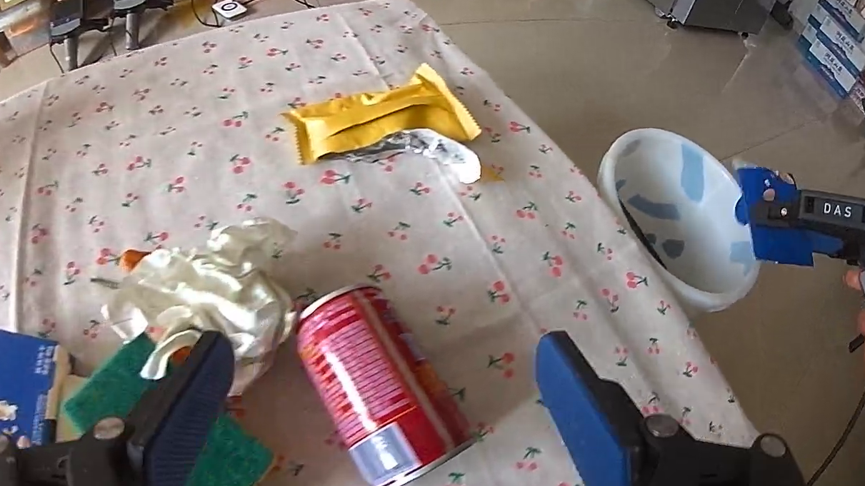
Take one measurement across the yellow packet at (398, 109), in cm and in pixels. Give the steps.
Real size ≈ 12.5 cm
Endpoints: (289, 125), (460, 101)
Size in pixels = √((460 - 289)² + (125 - 101)²) = 173 px
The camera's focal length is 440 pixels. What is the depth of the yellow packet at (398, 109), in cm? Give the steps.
Distance from the camera = focal length · real size / size in pixels = 440 · 12.5 / 173 = 31.8 cm
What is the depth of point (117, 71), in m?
0.332
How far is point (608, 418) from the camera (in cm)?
7.2
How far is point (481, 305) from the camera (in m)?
0.240
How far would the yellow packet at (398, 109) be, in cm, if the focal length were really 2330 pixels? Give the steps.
Distance from the camera = focal length · real size / size in pixels = 2330 · 12.5 / 173 = 168.4 cm
